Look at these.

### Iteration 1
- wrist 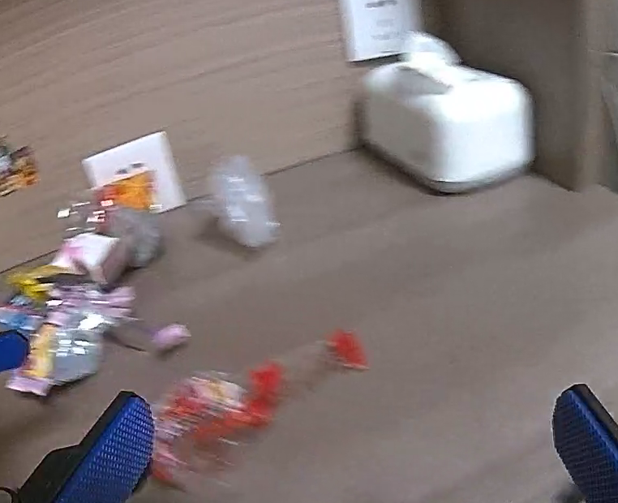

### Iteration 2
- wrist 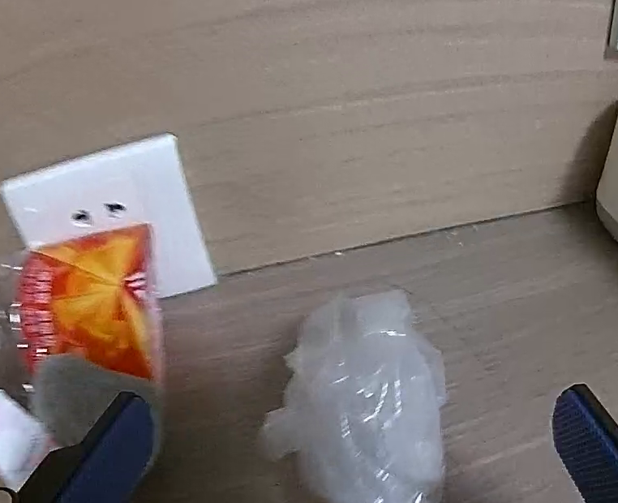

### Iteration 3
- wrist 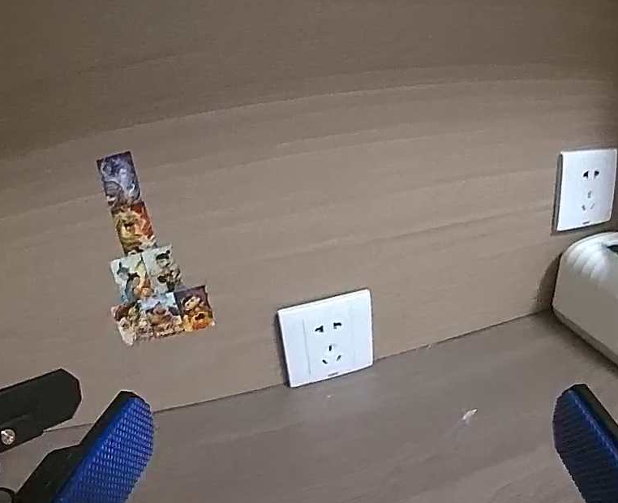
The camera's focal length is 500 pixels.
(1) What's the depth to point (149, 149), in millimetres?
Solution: 358mm
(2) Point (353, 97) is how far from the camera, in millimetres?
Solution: 381mm
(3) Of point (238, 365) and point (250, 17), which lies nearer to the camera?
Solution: Point (250, 17)
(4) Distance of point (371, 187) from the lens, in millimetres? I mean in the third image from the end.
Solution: 480mm
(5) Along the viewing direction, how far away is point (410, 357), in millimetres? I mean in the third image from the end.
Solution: 287mm
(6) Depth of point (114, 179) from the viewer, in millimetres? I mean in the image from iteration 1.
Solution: 489mm
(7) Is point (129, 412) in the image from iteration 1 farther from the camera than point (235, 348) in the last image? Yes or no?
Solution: No
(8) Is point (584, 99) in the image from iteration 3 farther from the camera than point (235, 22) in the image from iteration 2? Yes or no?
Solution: Yes
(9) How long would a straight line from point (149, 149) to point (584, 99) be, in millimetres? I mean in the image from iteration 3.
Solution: 412mm
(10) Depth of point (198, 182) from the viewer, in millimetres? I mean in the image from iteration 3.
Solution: 378mm
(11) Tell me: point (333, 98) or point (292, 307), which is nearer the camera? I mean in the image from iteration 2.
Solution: Point (333, 98)
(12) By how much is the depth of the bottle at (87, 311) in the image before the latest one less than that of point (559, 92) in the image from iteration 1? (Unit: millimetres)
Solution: 196mm
